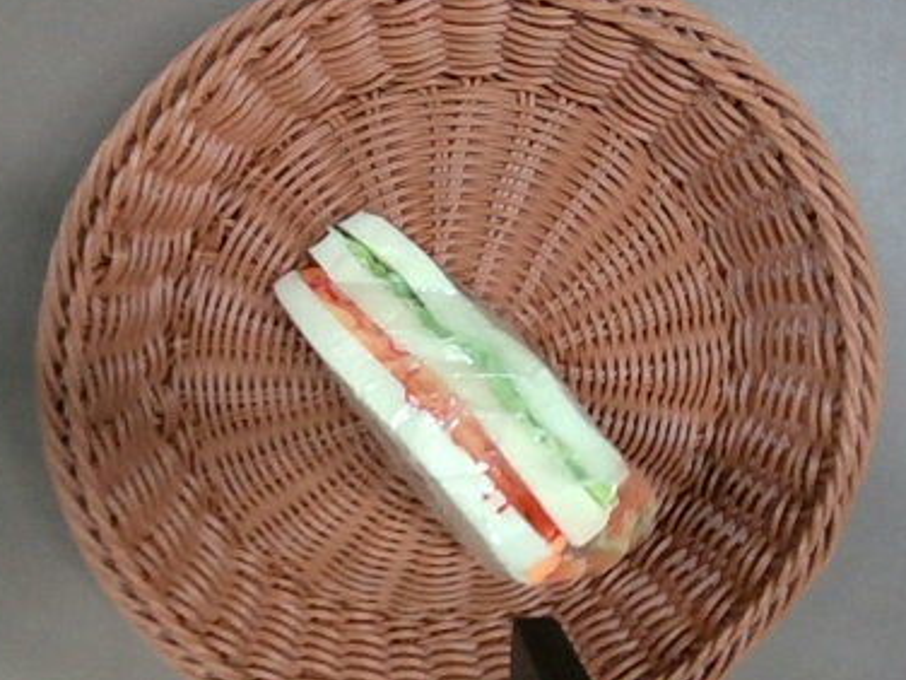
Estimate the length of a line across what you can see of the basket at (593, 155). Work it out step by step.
Real span: about 28.8 cm
Edges: (54, 478), (862, 228)
Apparent span = sqrt((862 - 54)^2 + (478 - 228)^2) = 846 px
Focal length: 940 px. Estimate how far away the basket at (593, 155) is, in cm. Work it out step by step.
Distance from the camera = focal length * real span / apparent span = 940 * 28.8 / 846 = 32.0 cm
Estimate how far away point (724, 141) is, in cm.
32.0
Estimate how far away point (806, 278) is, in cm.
32.4
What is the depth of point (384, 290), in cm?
31.3
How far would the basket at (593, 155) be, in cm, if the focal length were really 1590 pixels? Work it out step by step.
Distance from the camera = focal length * real span / apparent span = 1590 * 28.8 / 846 = 54.1 cm
